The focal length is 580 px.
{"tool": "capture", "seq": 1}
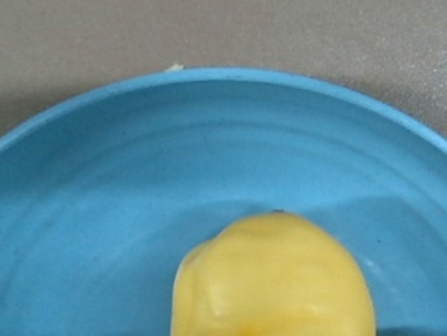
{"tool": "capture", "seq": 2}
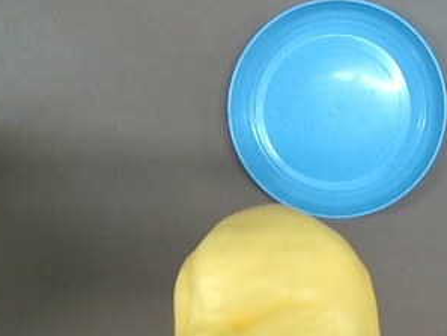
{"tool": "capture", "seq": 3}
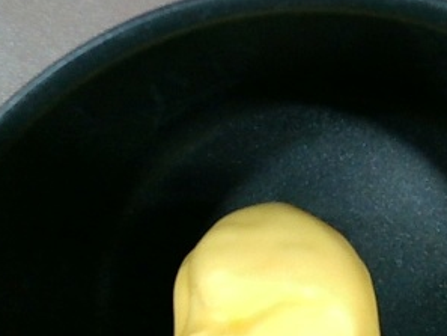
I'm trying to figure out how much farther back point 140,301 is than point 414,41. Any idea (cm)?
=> 8.2 centimeters
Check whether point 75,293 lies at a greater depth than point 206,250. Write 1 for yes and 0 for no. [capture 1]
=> 1
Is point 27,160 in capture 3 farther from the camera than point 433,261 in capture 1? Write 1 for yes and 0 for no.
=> 0
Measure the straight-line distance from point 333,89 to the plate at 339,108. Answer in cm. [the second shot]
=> 1.8 centimeters
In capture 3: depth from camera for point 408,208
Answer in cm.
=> 17.5 centimeters
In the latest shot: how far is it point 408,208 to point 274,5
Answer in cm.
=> 9.4 centimeters
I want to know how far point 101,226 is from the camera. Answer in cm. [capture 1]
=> 17.9 centimeters
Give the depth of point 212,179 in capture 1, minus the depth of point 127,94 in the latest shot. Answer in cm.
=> 3.6 centimeters
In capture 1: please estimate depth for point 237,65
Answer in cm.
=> 17.5 centimeters
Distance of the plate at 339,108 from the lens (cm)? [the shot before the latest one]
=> 53.4 centimeters
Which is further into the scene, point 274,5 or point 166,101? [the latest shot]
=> Point 166,101
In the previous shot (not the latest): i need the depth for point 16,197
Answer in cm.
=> 62.1 centimeters
